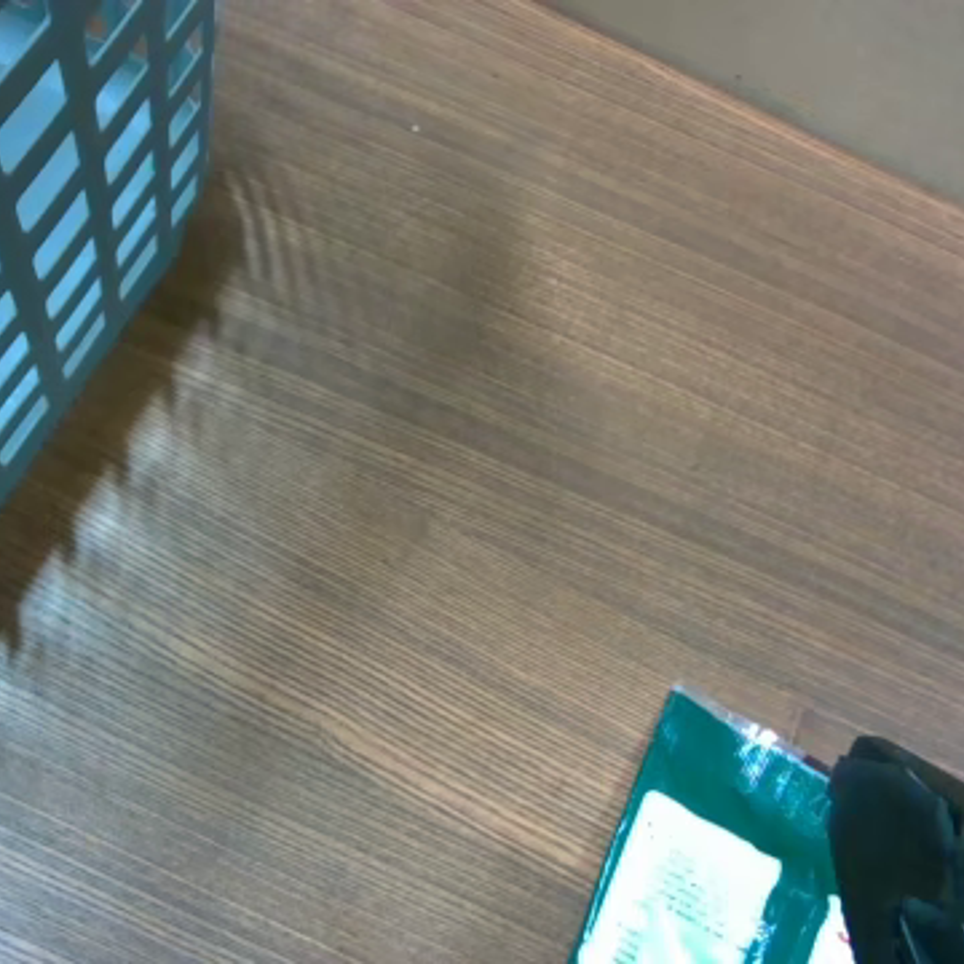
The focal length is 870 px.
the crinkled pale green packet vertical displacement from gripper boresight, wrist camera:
19 centimeters down
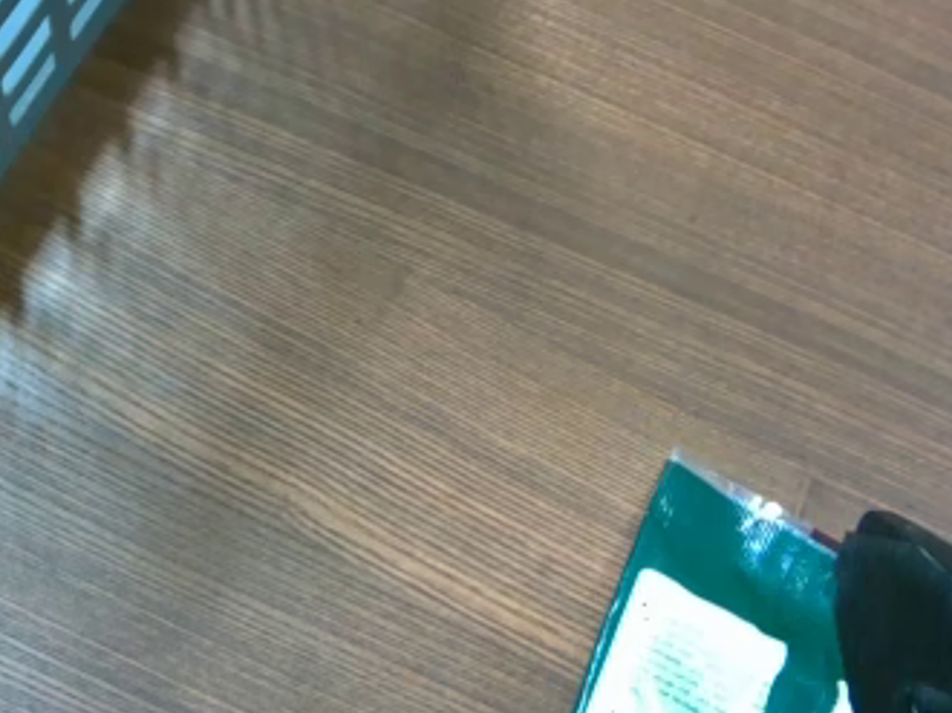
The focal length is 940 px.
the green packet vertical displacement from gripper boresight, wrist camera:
19 centimeters down
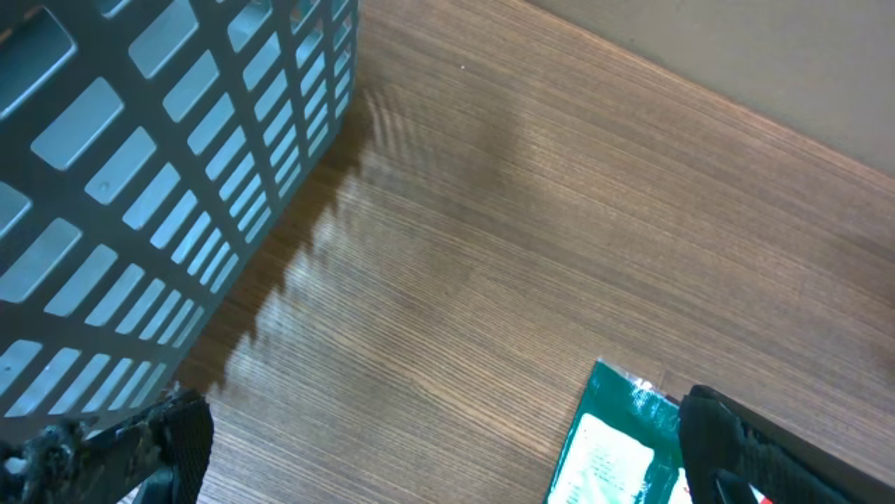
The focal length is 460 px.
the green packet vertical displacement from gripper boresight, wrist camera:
19 centimeters down
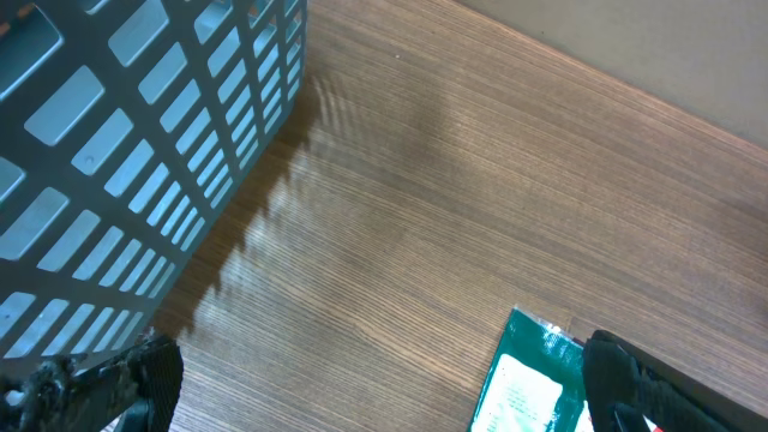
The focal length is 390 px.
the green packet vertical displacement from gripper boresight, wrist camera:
19 centimeters down
